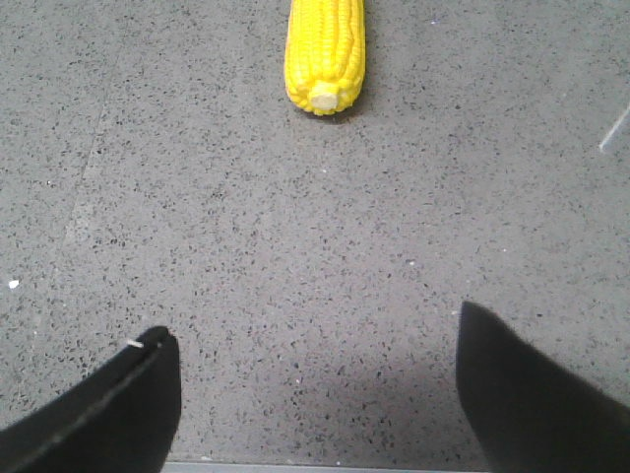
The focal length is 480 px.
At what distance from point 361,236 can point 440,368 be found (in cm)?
8.3

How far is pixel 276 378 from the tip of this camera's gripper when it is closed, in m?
0.14

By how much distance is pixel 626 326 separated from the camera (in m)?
0.26

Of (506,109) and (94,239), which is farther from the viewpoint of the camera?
(506,109)

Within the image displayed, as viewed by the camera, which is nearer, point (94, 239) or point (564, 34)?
point (94, 239)

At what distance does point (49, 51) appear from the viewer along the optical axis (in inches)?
13.68

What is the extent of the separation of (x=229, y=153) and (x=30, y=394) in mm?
169

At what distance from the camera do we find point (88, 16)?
36.5 cm

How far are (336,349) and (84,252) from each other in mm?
151

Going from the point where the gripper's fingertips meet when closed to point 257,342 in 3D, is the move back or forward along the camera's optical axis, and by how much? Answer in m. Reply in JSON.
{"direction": "forward", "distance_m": 0.135}

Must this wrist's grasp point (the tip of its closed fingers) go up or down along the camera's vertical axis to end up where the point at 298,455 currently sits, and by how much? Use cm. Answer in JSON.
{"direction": "down", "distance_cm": 7.5}

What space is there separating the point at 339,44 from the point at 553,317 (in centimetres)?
19.5

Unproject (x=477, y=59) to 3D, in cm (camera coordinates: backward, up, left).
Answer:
(-34.5, 11.7, -11.7)

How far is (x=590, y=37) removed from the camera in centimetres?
35.5

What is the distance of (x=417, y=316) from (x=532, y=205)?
10.1 cm

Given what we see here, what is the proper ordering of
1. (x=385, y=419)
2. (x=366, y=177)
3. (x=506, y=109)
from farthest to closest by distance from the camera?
1. (x=506, y=109)
2. (x=366, y=177)
3. (x=385, y=419)

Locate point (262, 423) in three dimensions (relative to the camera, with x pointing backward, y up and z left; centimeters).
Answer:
(-23.4, -9.5, 2.4)

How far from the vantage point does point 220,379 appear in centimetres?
24.3

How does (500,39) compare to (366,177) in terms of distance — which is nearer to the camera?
(366,177)

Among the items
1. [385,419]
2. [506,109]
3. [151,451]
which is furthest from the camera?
[506,109]

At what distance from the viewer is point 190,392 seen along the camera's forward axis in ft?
0.79

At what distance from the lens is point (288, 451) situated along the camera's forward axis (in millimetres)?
228

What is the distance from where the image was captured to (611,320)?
0.842ft

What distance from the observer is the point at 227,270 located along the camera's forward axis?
0.27 meters

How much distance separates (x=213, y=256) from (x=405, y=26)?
0.23 meters

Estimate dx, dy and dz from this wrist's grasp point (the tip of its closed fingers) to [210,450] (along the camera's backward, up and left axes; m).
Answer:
(-0.112, -0.073, 0.051)

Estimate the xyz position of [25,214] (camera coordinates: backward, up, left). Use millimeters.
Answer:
(-287, 6, 168)
